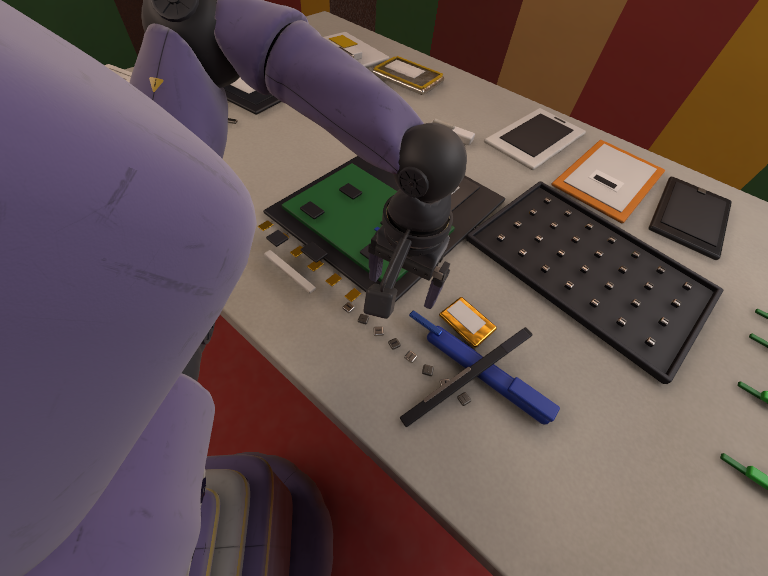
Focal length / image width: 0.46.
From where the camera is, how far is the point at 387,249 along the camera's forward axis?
1.290 ft

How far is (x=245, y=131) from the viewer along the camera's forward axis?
2.469 ft

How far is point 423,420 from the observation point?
17.07 inches

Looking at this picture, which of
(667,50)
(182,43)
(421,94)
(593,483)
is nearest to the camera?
(182,43)

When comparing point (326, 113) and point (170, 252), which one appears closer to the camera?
point (170, 252)

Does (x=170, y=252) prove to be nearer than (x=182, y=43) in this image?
Yes

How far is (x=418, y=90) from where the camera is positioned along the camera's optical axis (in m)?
0.89

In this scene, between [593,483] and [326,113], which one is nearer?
[326,113]

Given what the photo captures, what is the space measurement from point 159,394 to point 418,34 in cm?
175.2

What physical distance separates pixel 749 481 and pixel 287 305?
23.61 inches

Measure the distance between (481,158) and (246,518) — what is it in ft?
2.53

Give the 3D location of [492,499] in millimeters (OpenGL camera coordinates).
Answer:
(116, -226, -390)

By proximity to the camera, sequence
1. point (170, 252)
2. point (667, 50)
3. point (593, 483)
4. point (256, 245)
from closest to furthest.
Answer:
point (170, 252), point (593, 483), point (256, 245), point (667, 50)

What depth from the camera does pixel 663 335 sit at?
0.53m

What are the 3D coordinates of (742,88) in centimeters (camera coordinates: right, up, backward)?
(96.5, 53.7, -98.2)

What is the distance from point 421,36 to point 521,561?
5.601ft

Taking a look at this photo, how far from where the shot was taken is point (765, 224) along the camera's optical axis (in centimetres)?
70.7

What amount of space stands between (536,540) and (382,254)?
335 millimetres

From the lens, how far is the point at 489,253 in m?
0.59

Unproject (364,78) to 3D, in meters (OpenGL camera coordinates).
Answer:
(-0.015, 0.164, -0.285)

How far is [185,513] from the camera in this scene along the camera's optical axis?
0.710 feet

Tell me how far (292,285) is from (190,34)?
0.32 meters

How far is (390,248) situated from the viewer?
0.39 meters
